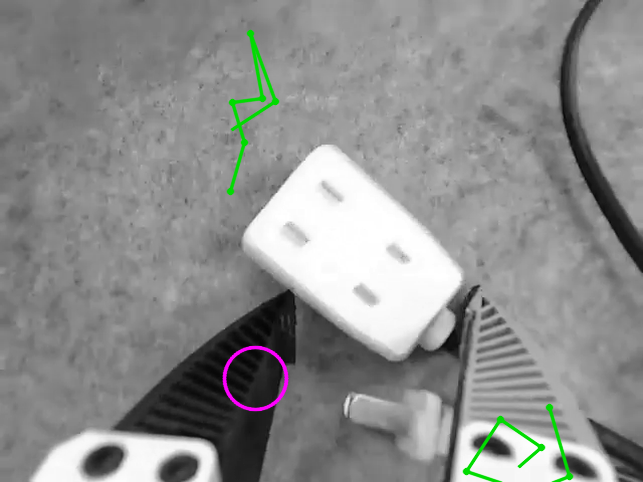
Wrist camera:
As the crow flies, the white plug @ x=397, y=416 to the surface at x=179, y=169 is 8 cm.
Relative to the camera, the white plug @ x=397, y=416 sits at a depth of 10 cm.
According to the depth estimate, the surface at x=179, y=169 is 12 cm from the camera.
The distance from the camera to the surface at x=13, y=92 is 13 cm.
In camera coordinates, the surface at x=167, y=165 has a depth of 12 cm.
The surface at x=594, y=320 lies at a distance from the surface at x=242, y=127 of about 10 cm.
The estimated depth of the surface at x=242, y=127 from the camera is 12 cm.
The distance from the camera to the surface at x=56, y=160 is 13 cm.
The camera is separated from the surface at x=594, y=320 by 10 cm.
